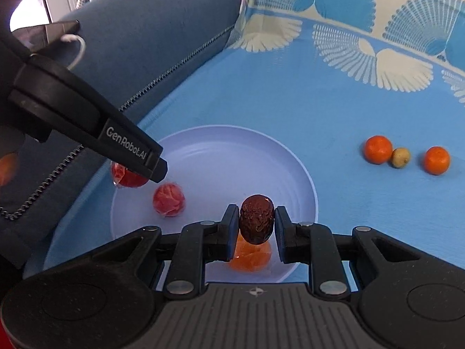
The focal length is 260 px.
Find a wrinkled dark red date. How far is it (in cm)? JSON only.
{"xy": [256, 218], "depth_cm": 13.1}
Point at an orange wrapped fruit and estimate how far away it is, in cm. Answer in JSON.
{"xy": [253, 257], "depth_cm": 19.9}
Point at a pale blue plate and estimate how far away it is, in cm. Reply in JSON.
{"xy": [224, 157], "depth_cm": 29.7}
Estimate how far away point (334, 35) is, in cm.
51.0
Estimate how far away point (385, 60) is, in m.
0.469
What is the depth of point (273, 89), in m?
0.409
